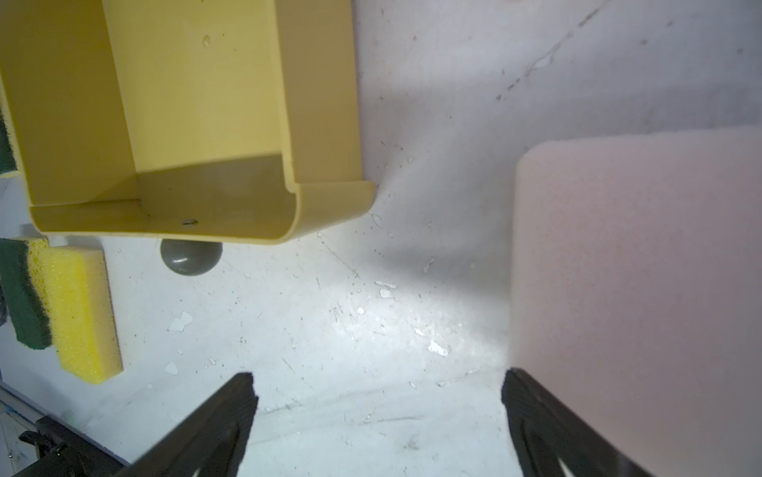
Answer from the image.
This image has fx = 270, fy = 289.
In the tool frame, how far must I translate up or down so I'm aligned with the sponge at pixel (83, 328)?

The gripper should go 9.4 cm down.

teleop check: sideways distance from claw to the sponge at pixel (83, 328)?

It's 26.9 cm left.

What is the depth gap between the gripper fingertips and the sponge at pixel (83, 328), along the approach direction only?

I'd say 11.6 cm.

